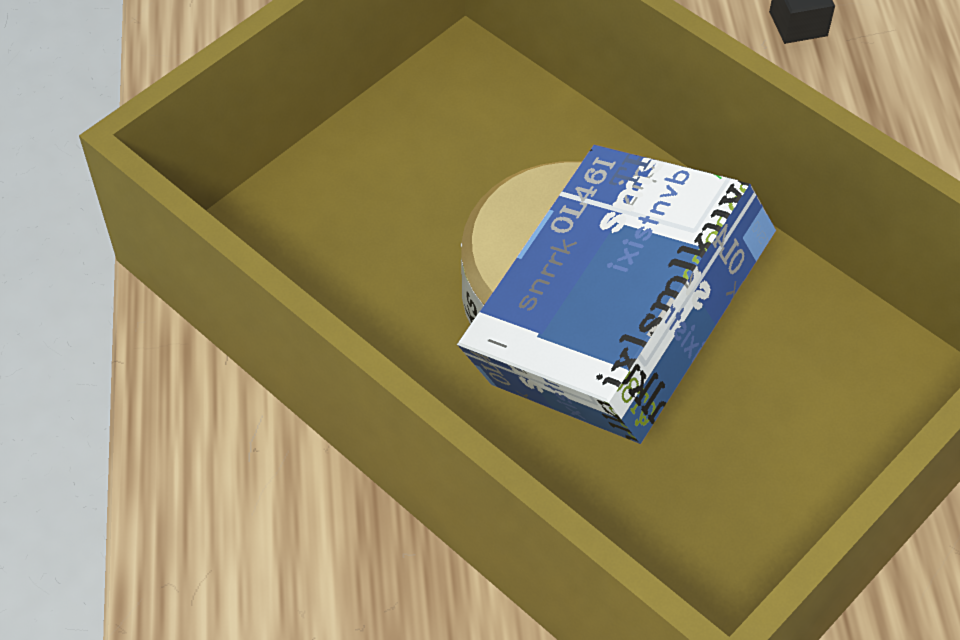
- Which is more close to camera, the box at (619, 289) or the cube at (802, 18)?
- The box
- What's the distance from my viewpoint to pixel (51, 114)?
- 159.6 centimeters
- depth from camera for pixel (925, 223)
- 59.4 centimeters
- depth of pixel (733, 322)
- 63.3 centimeters
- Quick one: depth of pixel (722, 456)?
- 59.9 centimeters
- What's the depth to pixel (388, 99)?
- 70.0 centimeters
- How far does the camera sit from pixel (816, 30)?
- 71.8 centimeters
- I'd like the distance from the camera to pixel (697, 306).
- 54.1 centimeters
